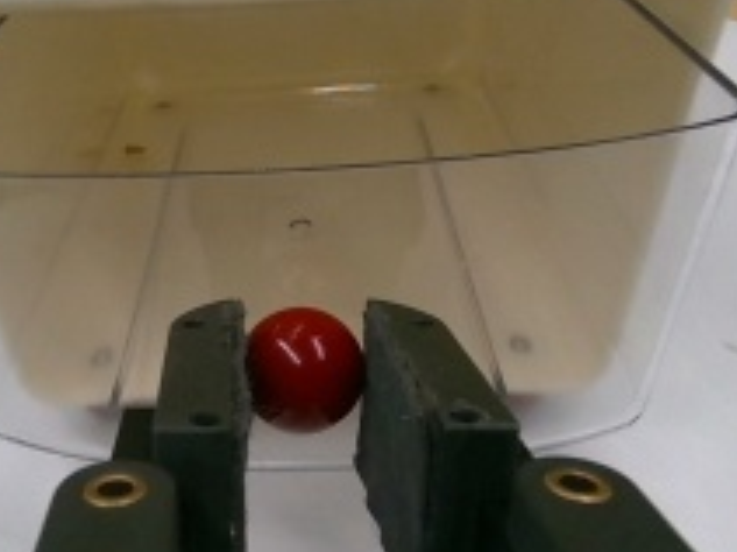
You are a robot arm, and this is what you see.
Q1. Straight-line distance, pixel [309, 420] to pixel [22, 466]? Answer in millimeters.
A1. 101 millimeters.

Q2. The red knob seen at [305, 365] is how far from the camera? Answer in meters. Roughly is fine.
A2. 0.10 meters.

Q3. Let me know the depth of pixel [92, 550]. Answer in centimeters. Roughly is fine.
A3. 6 centimeters.

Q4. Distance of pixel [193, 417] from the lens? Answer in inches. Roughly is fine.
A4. 3 inches.

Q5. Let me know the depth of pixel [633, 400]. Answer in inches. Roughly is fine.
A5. 7 inches.

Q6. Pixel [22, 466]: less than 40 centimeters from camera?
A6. Yes.

